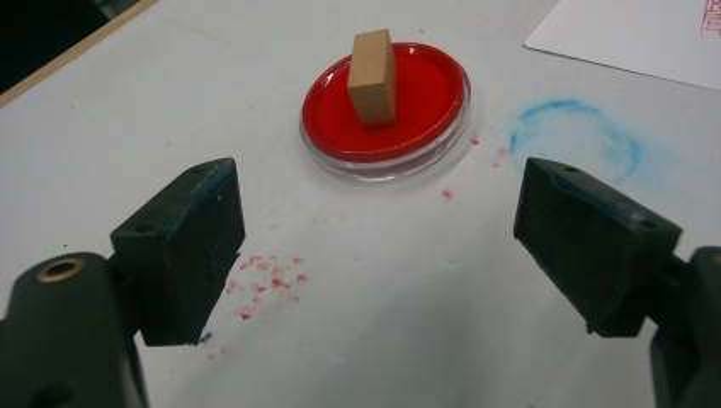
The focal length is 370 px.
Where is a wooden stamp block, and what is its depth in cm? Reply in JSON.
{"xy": [371, 79], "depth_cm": 14.2}
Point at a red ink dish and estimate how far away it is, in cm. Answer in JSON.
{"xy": [425, 109], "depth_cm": 15.9}
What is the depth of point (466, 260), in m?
0.13
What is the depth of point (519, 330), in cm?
11.4
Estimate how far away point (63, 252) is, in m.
0.19
